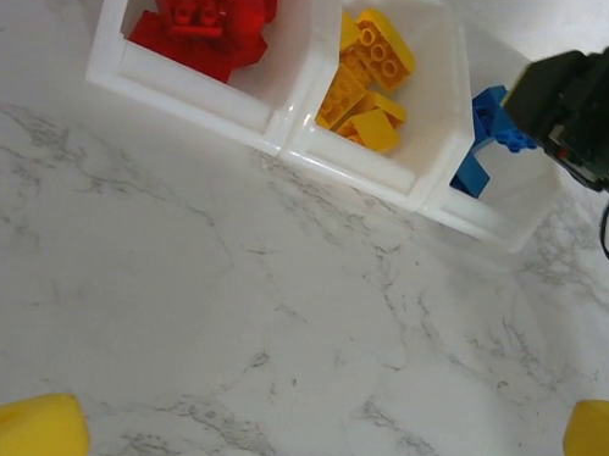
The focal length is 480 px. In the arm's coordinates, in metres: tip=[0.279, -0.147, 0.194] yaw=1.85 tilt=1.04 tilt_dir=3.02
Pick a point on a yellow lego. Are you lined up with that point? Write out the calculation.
Yellow lego: pixel (383, 50)
Where the gripper would land if lowered vertically: (120, 450)
Gap right in the picture: about 0.146 m
Gap up in the picture: about 0.318 m
Picture right, in the arm's axes = (cos(yaw), sin(yaw)) = (cos(1.85), sin(1.85)) = (-0.276, 0.961)
Picture up, in the arm's axes = (-sin(yaw), cos(yaw)) = (-0.961, -0.276)
Move = gap right * picture right + gap up * picture up = 0.146 * (-0.276, 0.961) + 0.318 * (-0.961, -0.276) = (-0.346, 0.053) m
Goal = tip + move = (0.279, -0.147) + (-0.346, 0.053) = (-0.067, -0.094) m
Length of the move = sqrt((-0.346)^2 + 0.053^2) = 0.350 m
Lined up (within 0.02 m)? 0.350 >= 0.02, so no
